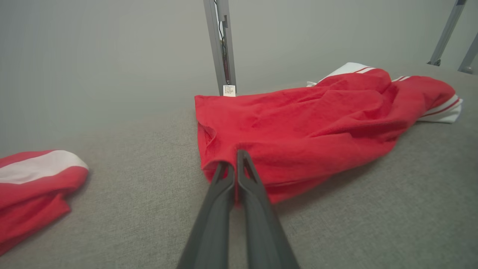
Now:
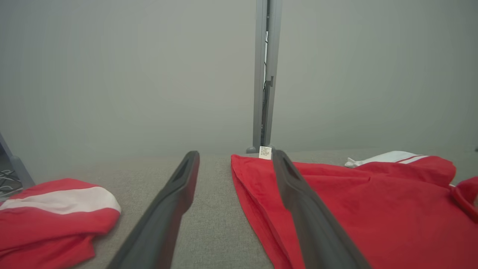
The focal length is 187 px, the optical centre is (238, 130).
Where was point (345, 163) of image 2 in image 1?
[306, 86]
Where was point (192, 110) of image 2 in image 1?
[147, 68]
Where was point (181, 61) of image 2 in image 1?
[120, 11]
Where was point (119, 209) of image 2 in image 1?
[86, 166]
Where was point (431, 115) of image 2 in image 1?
[383, 39]
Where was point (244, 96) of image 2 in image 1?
[201, 44]
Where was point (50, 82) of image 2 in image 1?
out of view
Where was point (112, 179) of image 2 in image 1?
[73, 147]
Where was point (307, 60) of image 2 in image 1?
out of view
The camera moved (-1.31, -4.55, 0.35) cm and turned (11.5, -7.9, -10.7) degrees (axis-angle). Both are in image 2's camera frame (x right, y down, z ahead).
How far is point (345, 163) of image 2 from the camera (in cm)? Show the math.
Match in image 1: (306, 86)
Lens distortion: small
Without the rotation = (306, 86) rotated by (-11.5, 7.9, 10.7) degrees = (339, 139)
Shift in y = 139 − 163 = -24 px
Pixels from centre = 139 − 130 = 9 px
Depth = (focal length × move down − pixels from centre × move ahead) / shift = (187 × (-4.55) − 9 × 0.35) / (-24) = (-850.85 − 3.15) / (-24) = -854 / (-24) = 35.6 cm
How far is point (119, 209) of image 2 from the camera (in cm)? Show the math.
Match in image 1: (86, 166)
Lens distortion: small
Without the rotation = (86, 166) rotated by (-11.5, 7.9, 10.7) degrees = (112, 175)
Shift in y = 175 − 209 = -34 px
Pixels from centre = 175 − 130 = 45 px
Depth = (focal length × move down − pixels from centre × move ahead) / shift = (187 × (-4.55) − 45 × 0.35) / (-34) = (-850.85 − 15.75) / (-34) = -866.6 / (-34) = 25.5 cm
